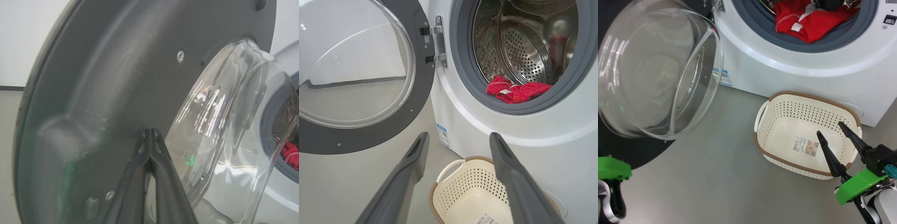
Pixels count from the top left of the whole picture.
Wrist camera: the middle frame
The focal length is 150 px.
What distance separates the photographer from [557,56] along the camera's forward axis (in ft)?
1.860

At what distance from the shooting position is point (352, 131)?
0.407 m

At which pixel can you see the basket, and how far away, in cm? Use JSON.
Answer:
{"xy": [448, 167], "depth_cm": 44.2}

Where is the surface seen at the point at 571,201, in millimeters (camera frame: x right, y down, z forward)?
(294, 214, 327)

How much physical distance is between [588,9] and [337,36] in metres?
0.456

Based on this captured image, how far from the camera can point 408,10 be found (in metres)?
0.396

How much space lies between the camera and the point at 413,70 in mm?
453

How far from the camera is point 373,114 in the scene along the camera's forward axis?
1.429 feet

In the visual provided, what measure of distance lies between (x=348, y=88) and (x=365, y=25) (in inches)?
5.95

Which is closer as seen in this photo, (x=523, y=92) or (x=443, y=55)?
(x=523, y=92)

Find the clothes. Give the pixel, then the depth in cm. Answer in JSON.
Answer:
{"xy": [516, 92], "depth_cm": 39.5}

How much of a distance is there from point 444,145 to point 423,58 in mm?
454

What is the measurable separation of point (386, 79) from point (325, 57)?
0.136 meters

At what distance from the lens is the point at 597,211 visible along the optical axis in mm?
285

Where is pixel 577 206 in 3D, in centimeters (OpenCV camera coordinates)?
(30.5, 22.4, 31.9)

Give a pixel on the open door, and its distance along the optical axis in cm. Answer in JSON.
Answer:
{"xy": [333, 139], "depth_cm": 38.4}

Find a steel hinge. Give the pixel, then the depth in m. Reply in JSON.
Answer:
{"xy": [437, 43], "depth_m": 0.477}

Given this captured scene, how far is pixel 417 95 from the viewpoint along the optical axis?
48.5 cm

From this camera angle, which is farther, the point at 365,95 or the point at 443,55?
the point at 443,55

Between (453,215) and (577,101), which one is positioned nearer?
(577,101)
